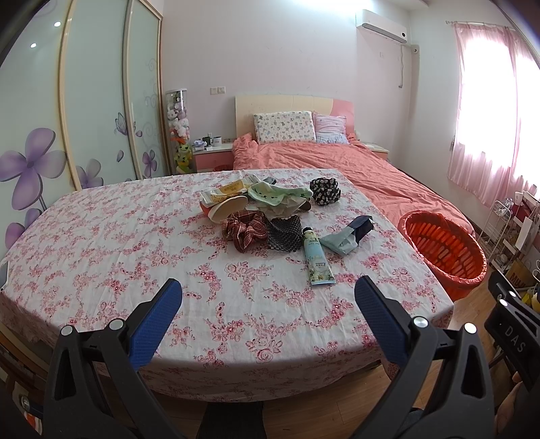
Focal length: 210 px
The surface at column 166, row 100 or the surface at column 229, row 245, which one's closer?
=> The surface at column 229, row 245.
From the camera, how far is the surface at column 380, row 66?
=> 6.7 feet.
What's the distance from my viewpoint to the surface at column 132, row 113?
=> 4.4 feet.
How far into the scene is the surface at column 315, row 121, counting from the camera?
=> 7.4 feet.
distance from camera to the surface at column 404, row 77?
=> 7.0 feet.
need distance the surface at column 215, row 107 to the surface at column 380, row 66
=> 7.9 feet.
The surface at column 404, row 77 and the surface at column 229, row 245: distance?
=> 11.8 feet.
